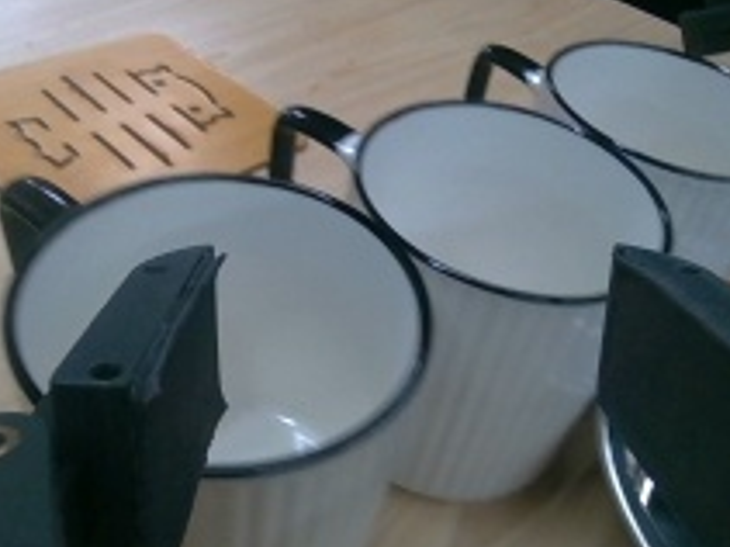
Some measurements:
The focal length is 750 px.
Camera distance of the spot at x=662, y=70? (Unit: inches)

~11.1in.

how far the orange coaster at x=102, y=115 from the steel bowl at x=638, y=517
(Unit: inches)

~11.6in.

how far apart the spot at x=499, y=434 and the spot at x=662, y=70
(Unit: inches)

~6.2in.

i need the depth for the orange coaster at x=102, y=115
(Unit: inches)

~14.2in.

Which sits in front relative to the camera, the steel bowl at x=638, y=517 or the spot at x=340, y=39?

The steel bowl at x=638, y=517.

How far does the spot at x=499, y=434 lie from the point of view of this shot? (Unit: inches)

~8.3in.

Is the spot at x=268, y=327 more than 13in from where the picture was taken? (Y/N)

N.

